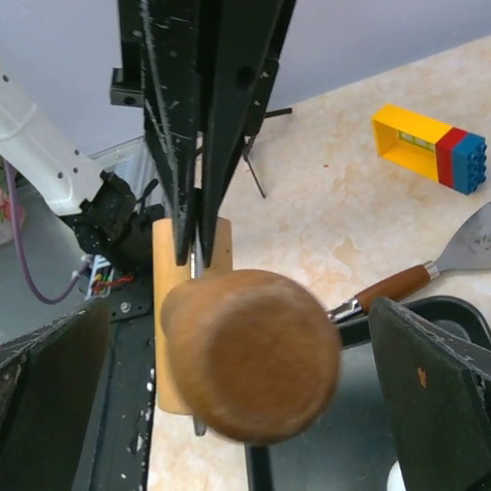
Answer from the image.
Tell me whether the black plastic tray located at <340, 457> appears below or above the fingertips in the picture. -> below
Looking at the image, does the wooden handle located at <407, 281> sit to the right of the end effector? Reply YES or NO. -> YES
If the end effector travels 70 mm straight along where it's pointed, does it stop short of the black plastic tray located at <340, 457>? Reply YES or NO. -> NO
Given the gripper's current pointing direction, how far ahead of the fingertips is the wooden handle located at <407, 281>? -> approximately 184 mm
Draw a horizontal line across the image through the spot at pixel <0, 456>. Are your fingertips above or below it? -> above
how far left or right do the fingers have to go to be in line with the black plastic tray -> 84 mm to the right
